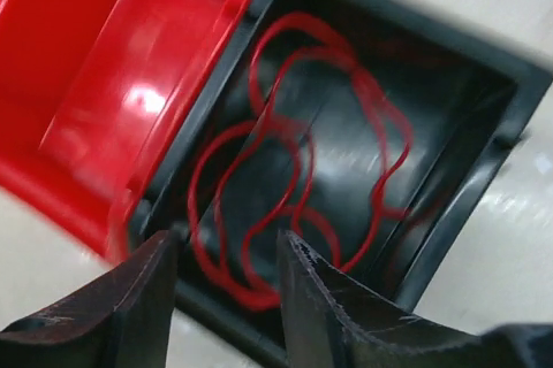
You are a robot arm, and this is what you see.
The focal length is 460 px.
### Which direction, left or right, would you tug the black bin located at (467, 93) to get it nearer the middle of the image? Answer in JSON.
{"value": "left"}

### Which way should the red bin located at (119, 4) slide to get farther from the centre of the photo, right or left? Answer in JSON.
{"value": "left"}

